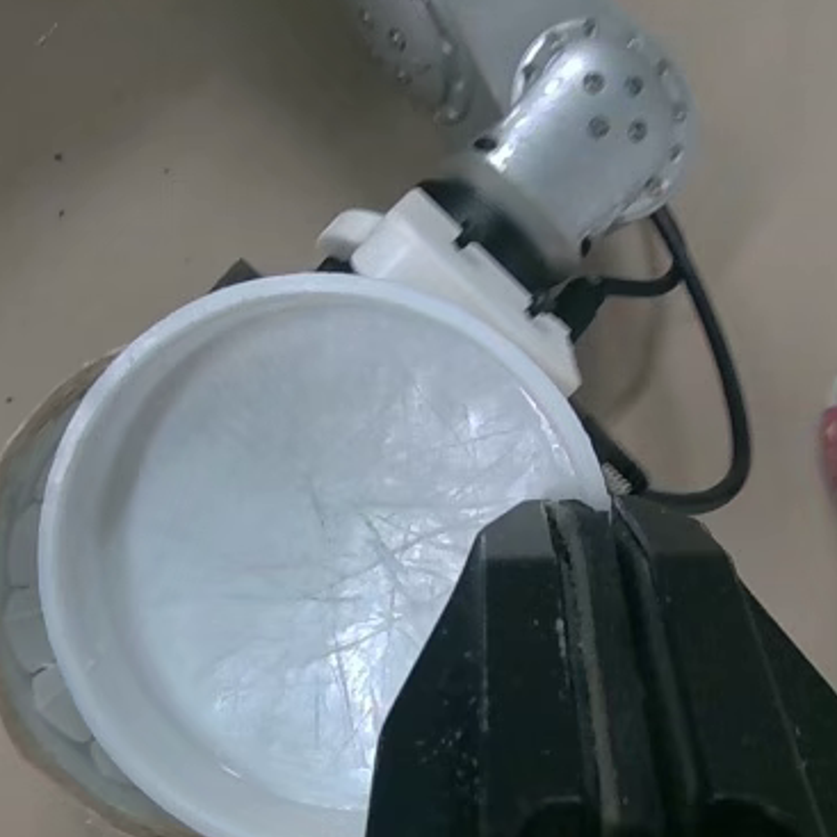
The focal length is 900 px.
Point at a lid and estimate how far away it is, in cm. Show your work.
Pixel: (288, 580)
Edges: (124, 770), (448, 304)
Size in pixels = sqrt((448 - 124)^2 + (770 - 304)^2) = 568 px
Actual size ≈ 6.3 cm
Depth = focal length * actual size / size in pixels = 900 * 6.3 / 568 = 10.0 cm
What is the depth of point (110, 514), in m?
0.102
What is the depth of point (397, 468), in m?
0.109
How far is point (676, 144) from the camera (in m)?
0.234
